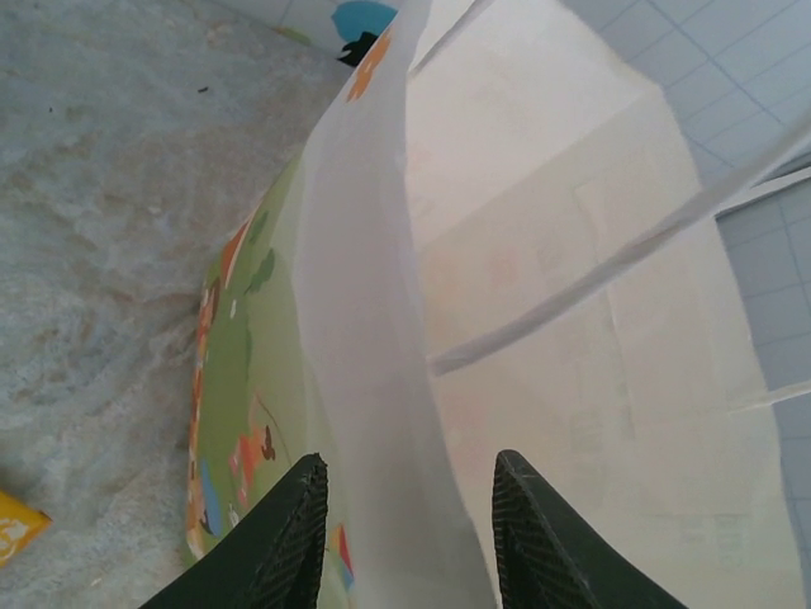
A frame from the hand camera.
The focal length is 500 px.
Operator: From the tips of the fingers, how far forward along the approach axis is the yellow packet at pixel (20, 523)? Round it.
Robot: 3 in more.
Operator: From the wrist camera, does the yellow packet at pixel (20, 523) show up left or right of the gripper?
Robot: I'd say left.
